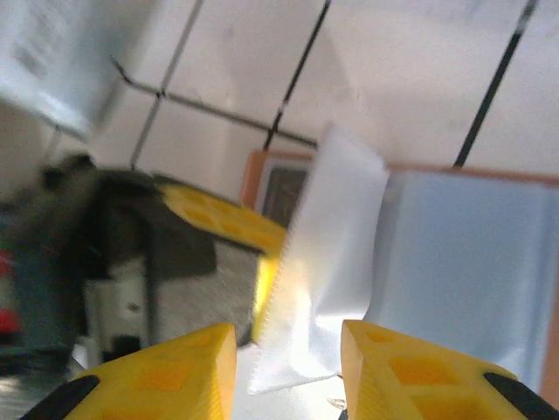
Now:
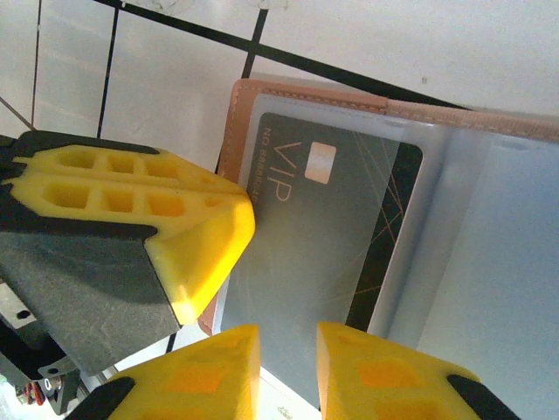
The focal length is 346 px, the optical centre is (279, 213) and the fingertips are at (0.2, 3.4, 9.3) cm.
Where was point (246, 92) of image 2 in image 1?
[258, 155]
